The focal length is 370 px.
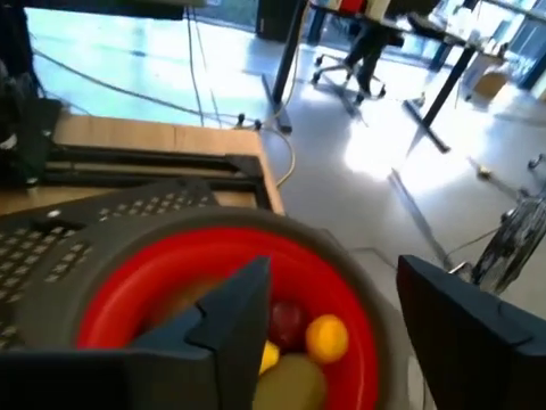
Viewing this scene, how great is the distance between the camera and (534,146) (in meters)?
3.43

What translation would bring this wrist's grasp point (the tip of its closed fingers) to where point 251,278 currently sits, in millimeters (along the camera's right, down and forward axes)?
(-25, -1, -19)

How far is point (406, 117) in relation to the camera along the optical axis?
10.349 feet

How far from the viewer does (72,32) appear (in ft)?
8.82

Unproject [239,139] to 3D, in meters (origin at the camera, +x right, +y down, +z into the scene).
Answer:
(-0.064, -0.129, 0.736)

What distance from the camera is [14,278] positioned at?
0.29 meters

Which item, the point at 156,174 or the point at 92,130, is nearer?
the point at 156,174

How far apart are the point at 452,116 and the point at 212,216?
3732 millimetres

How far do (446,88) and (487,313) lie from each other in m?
3.25

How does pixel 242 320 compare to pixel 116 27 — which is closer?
pixel 242 320

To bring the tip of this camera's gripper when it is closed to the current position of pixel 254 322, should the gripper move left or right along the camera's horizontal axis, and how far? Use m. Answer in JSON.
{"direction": "left", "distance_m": 0.024}

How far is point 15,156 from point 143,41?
2.73 metres

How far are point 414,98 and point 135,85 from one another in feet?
7.93

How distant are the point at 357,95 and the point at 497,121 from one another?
1684mm

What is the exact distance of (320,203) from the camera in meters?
2.02

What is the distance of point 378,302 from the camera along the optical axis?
254 mm

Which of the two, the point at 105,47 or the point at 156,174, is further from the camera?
the point at 105,47

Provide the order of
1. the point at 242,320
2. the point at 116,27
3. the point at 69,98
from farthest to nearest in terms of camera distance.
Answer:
the point at 116,27
the point at 69,98
the point at 242,320

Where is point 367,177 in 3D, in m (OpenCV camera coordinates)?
(0.615, -0.180, 2.325)

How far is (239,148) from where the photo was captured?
713 mm

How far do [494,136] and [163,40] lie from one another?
309.3cm

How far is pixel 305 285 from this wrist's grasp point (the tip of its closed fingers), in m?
0.19

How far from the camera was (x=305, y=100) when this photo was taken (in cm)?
288.3

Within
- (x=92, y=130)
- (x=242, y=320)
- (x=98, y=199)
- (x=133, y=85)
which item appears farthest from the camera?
(x=133, y=85)

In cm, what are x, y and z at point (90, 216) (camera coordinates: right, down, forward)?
(-16.0, 1.1, 33.9)

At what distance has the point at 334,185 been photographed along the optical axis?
217.7 centimetres

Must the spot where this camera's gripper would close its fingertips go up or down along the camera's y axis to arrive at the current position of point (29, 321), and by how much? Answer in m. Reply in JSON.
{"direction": "down", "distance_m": 0.040}
